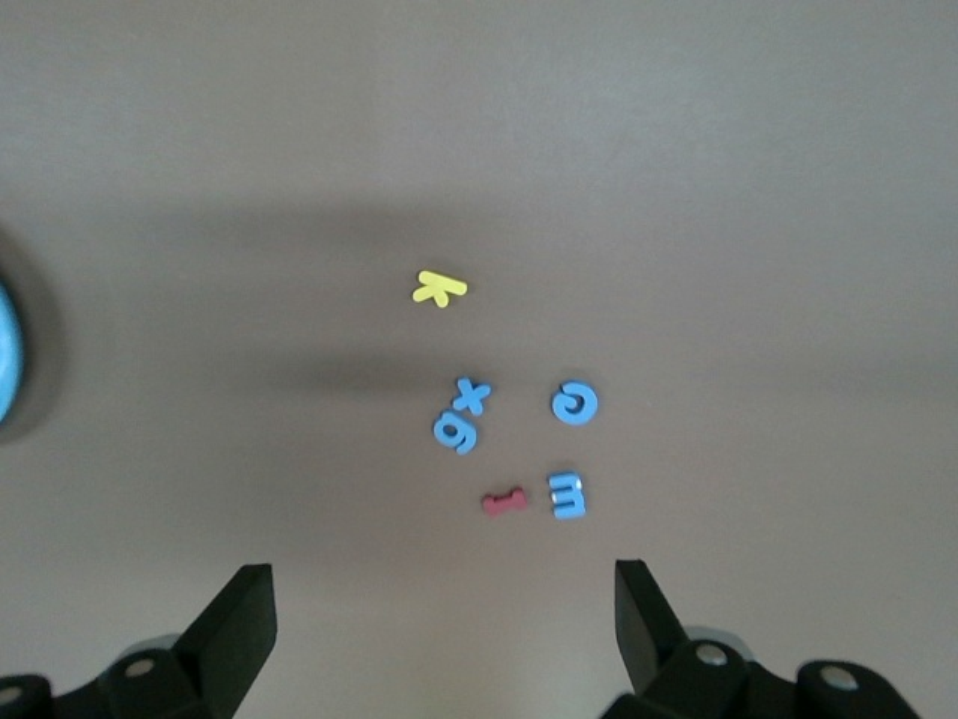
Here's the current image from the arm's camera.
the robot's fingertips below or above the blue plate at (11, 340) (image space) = below
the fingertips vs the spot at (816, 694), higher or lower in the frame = higher
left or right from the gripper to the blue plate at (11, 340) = left
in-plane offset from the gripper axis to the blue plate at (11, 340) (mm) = left: 314, then up: 47
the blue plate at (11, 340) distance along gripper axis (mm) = 244
